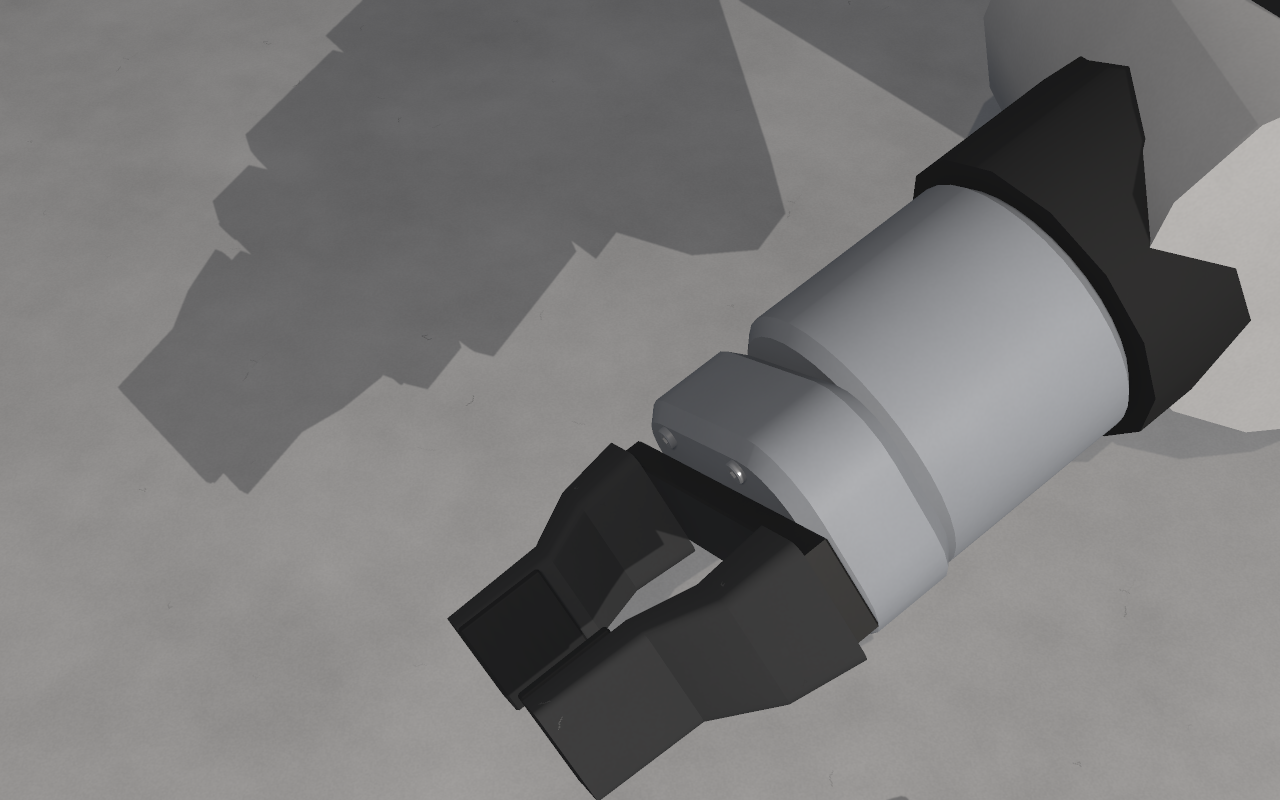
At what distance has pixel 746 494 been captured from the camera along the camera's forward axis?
32.7cm

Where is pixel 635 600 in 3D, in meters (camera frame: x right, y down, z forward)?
(-0.001, 0.058, 0.480)

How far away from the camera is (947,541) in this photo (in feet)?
1.060

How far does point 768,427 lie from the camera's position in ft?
1.030

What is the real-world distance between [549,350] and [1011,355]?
257 millimetres

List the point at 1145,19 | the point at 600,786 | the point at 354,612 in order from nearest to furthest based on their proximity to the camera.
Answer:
the point at 600,786 < the point at 1145,19 < the point at 354,612

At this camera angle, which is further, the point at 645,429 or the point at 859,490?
the point at 645,429

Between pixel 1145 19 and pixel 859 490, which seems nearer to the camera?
pixel 859 490

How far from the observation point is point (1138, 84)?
0.338 meters

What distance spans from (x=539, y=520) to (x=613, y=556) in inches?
5.49

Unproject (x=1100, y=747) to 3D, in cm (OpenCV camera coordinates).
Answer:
(12.3, 9.3, 44.2)

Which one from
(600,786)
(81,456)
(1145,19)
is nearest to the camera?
(600,786)

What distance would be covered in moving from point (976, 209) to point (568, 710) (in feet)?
0.425

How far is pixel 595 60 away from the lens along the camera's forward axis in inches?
26.91

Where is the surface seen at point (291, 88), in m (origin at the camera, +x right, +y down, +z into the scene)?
(-0.142, -0.127, 0.671)

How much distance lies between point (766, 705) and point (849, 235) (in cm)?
32.3

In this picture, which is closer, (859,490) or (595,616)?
(859,490)

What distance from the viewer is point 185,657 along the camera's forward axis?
0.467 metres

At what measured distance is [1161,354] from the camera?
13.03 inches

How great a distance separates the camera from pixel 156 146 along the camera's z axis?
64.4cm

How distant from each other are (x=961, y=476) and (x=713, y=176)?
32.3 centimetres

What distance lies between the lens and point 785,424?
12.29 inches

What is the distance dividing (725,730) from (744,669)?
0.505 ft
